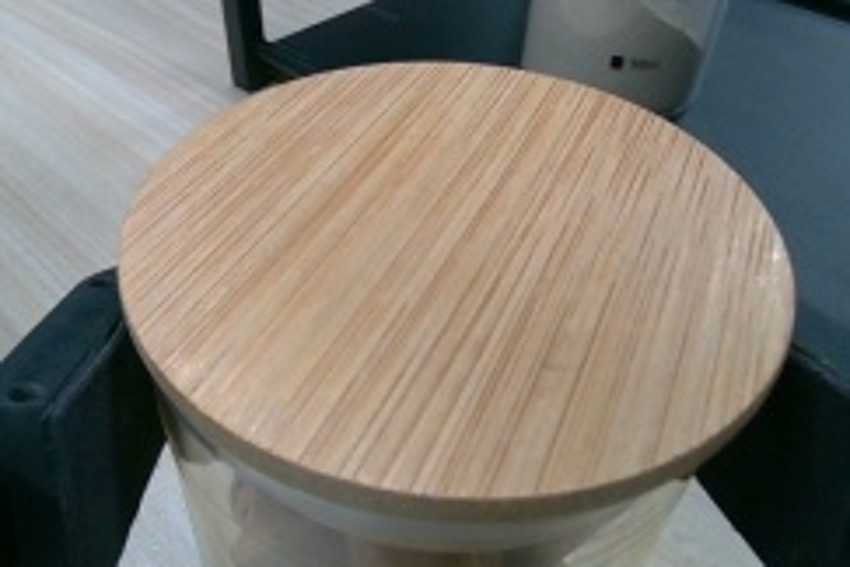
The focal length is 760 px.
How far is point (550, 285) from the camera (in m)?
0.070
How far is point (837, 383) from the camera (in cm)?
6.8
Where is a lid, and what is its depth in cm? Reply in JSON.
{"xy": [456, 278], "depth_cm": 7.0}
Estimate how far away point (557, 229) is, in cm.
7.6
